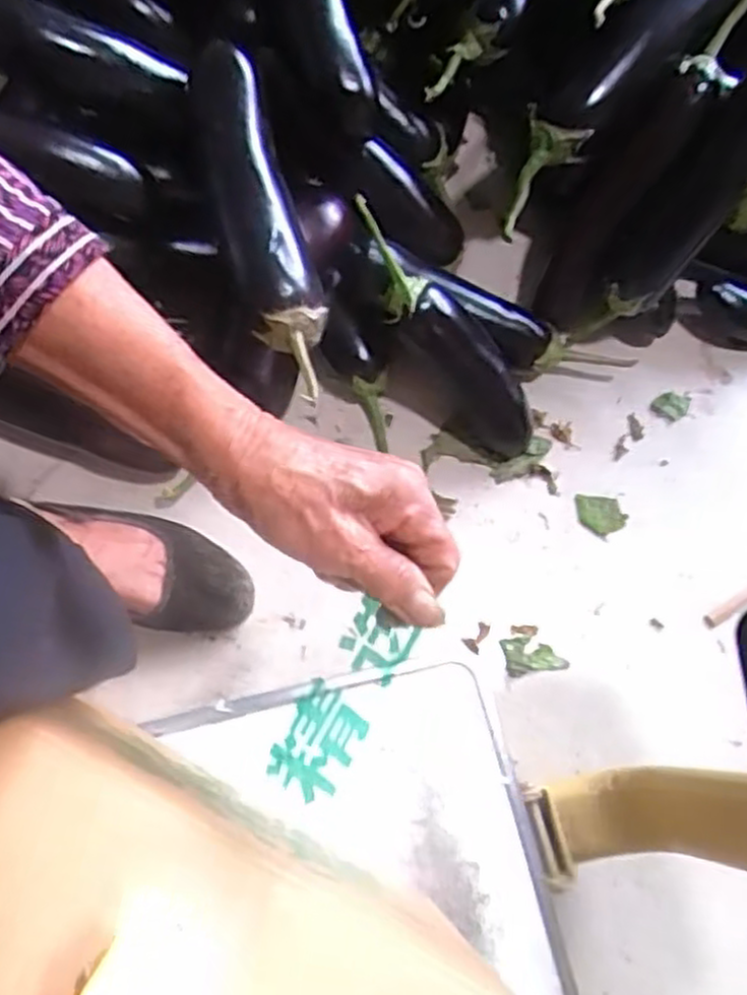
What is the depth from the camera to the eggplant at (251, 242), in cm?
58.6
